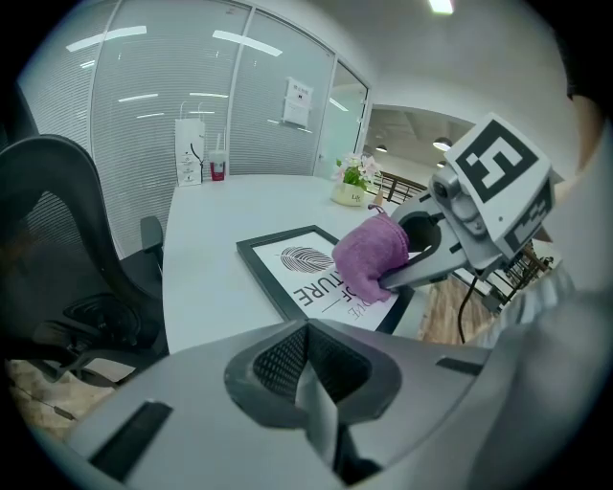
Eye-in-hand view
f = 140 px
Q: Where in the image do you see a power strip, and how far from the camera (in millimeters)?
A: Not in the image.
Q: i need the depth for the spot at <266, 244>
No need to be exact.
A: 209 millimeters.
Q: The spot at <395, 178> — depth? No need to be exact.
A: 2087 millimeters.
